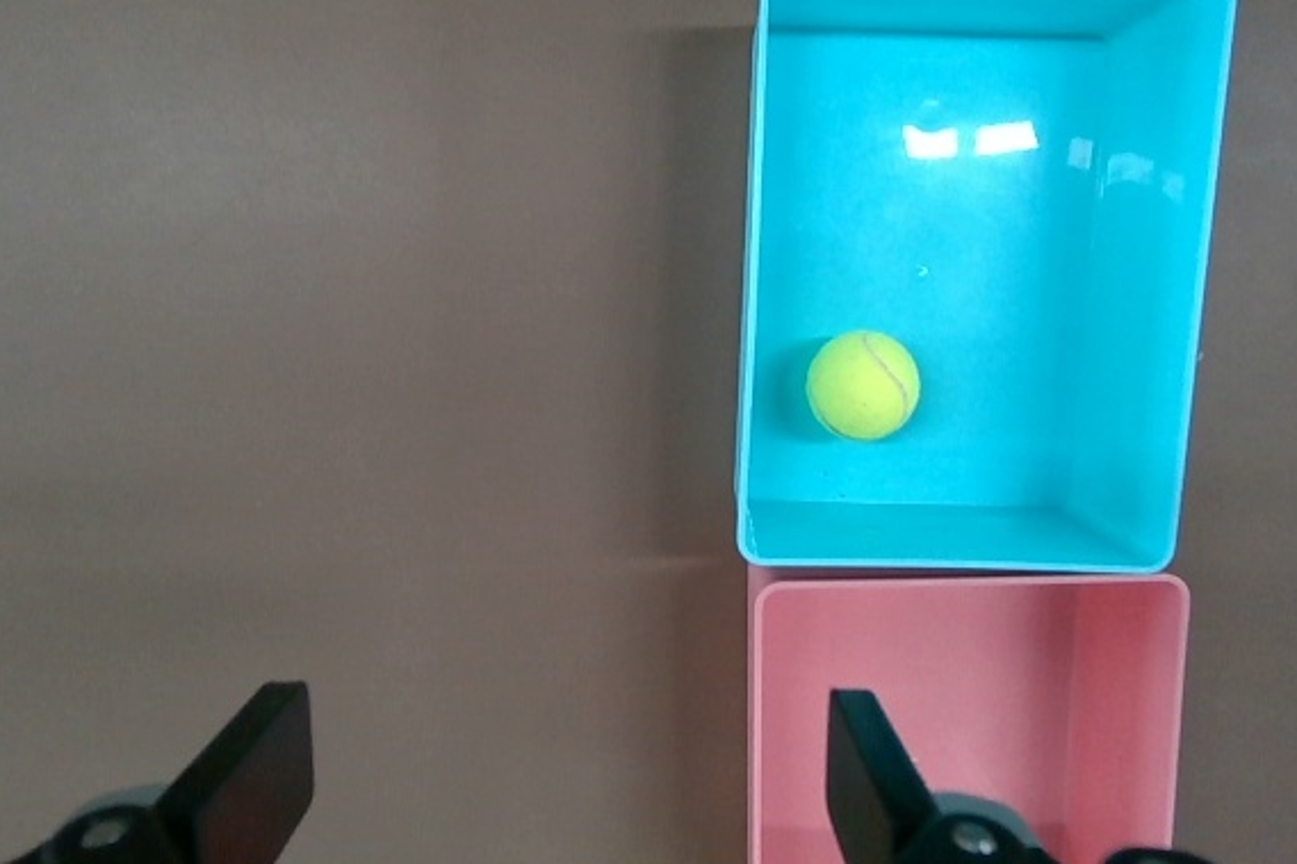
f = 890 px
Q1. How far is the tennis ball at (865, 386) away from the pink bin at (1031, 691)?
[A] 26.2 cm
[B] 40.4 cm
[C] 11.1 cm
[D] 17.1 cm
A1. A

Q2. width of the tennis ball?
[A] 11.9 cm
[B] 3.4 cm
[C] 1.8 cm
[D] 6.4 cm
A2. D

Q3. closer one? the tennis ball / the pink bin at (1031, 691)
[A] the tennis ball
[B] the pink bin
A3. A

